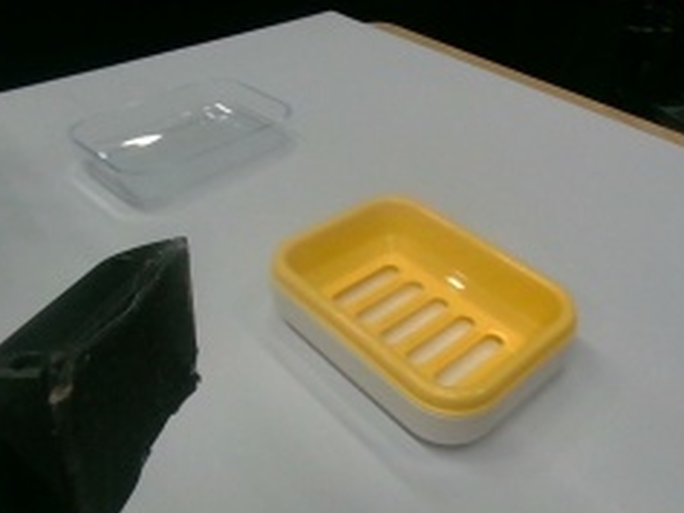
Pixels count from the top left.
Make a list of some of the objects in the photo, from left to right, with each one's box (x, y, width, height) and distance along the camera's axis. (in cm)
1. clear plastic tray: [69, 81, 222, 129], 45.0 cm
2. yellow soap dish: [271, 196, 306, 248], 30.3 cm

